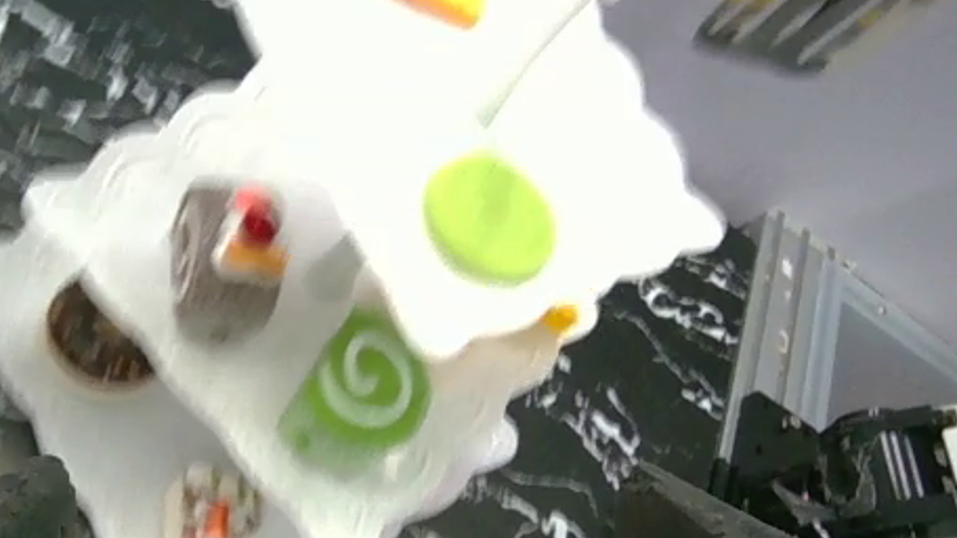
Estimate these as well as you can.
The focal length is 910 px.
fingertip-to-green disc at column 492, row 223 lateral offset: 44 millimeters to the right
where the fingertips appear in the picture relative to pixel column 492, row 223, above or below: below
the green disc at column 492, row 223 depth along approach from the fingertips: 128 millimeters
